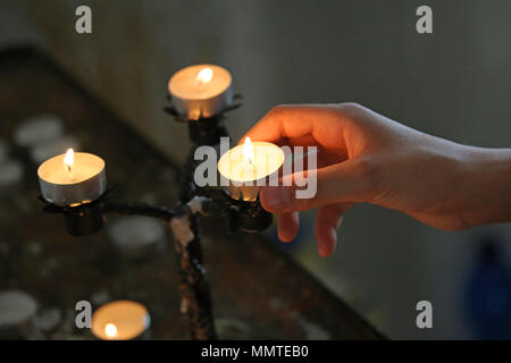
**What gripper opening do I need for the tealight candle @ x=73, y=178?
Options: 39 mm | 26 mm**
39 mm

